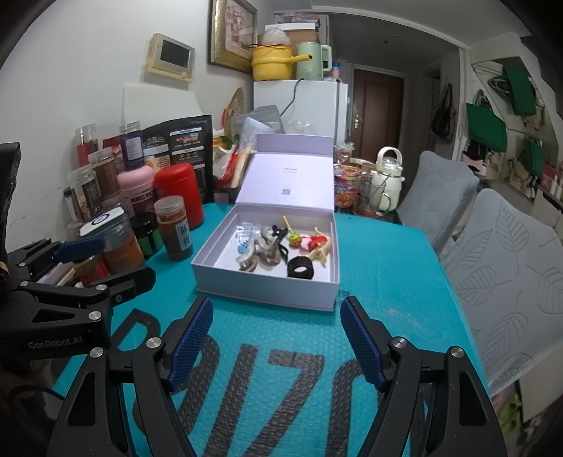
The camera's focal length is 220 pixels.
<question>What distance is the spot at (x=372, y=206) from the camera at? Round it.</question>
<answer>54 cm</answer>
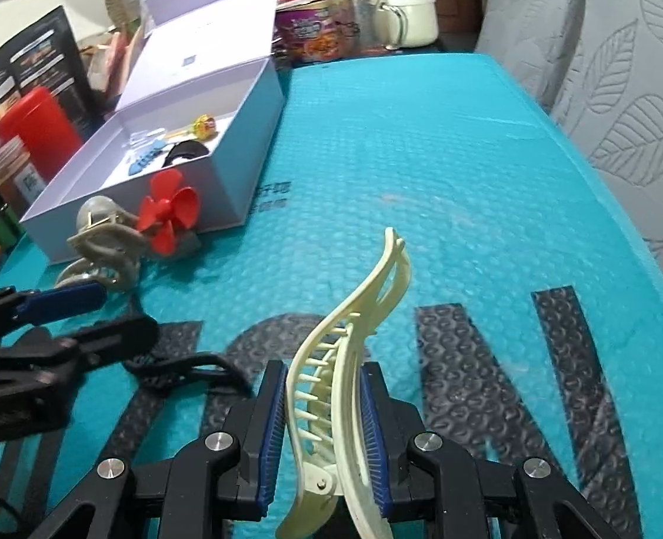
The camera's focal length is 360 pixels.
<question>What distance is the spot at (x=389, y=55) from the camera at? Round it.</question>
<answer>44 cm</answer>
